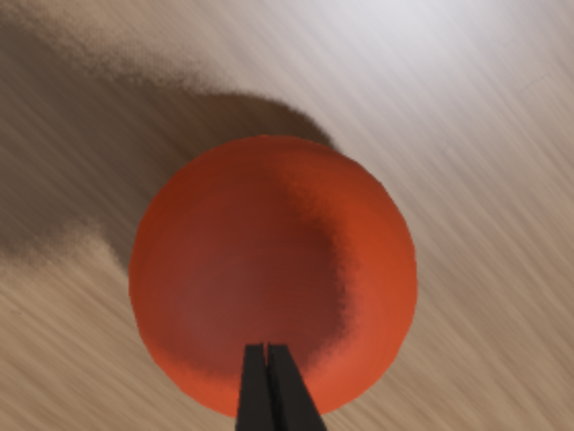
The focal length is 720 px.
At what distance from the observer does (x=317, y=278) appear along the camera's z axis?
0.494 ft

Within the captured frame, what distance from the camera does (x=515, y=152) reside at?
0.716 ft

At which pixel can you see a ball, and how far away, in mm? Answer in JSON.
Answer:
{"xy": [272, 270], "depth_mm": 149}

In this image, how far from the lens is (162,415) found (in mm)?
246

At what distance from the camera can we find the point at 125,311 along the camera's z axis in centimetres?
22.7

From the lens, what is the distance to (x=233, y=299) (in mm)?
149

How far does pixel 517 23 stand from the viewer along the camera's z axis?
20.3cm

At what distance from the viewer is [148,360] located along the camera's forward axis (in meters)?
0.236
